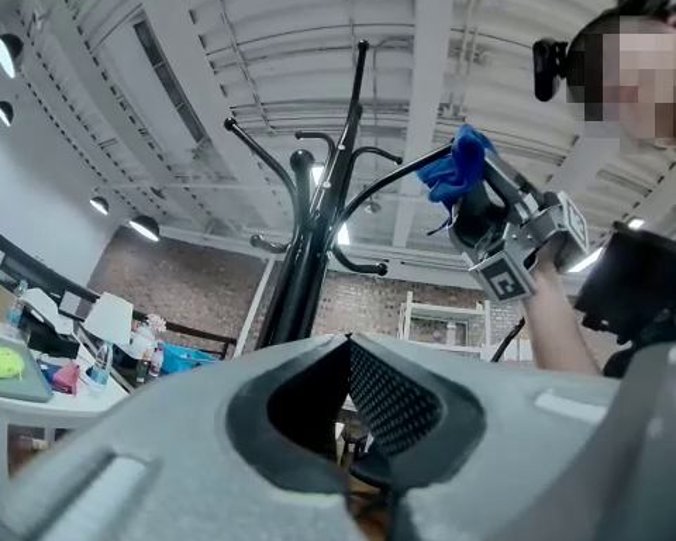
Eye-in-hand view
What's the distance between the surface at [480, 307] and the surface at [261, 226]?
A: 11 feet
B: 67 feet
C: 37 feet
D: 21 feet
A: 11 feet
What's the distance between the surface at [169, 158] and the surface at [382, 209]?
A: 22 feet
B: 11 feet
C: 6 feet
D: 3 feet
B: 11 feet
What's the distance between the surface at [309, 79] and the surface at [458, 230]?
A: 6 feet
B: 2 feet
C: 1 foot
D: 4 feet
A: 6 feet
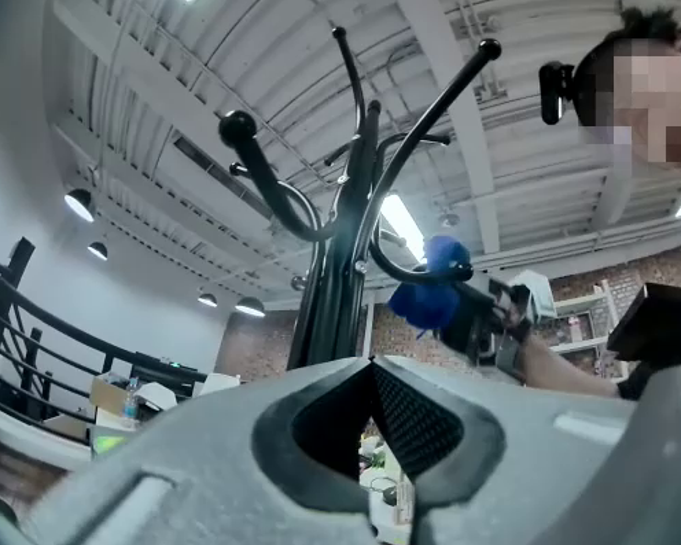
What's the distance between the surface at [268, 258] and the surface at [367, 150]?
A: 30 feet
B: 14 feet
B: 14 feet
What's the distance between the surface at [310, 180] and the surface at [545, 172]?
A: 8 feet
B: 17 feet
A: 8 feet
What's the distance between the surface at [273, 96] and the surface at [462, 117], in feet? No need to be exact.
5 feet
